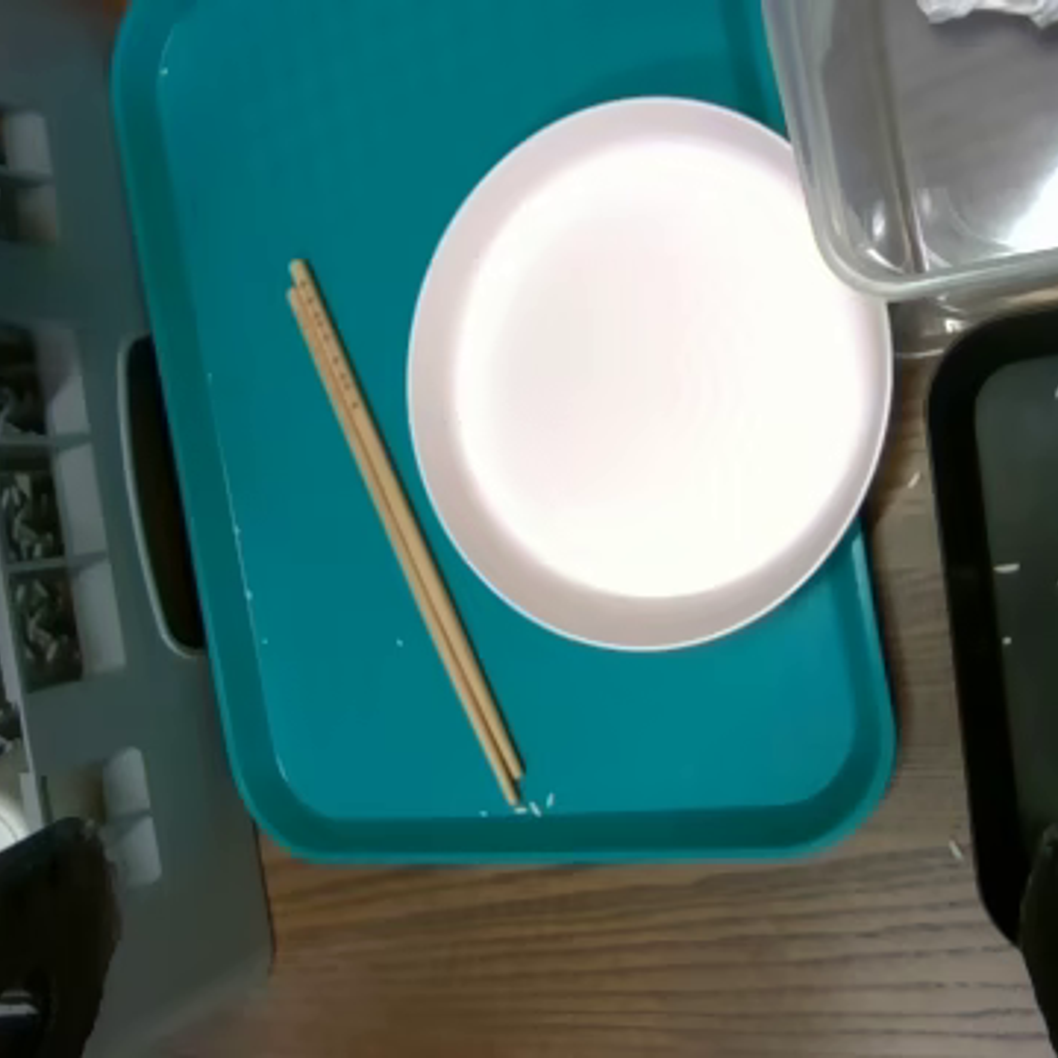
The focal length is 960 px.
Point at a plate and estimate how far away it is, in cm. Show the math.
Pixel: (653, 362)
Edge pixels: (509, 156), (775, 607)
Span in the image = √((775 - 509)² + (607 - 156)²) = 524 px
True span ≈ 18.9 cm
Distance = focal length × true span / span in the image = 960 × 18.9 / 524 = 34.6 cm
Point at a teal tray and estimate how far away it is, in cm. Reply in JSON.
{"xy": [321, 116], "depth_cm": 40.9}
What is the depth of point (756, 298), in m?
0.326
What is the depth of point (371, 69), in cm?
39.5
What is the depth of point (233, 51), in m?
0.429
